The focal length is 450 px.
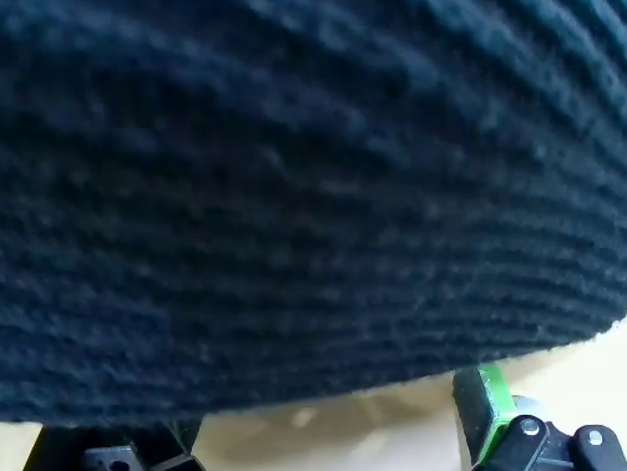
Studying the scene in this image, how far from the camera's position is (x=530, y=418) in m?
0.117

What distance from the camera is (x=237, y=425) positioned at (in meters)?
0.239

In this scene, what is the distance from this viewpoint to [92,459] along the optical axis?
4.08 inches

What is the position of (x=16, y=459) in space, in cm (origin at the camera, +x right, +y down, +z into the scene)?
(-18.6, 14.1, 21.6)

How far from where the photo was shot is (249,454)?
0.228 meters

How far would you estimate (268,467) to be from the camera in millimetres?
222

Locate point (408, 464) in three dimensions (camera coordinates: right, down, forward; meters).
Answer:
(0.052, 0.125, 0.223)

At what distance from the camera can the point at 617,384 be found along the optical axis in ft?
0.787

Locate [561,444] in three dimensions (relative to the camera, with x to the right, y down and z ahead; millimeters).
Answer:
(76, 64, 114)

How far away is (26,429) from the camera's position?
0.230 m

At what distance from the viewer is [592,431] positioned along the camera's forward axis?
0.111 m

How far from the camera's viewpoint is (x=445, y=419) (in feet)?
0.789
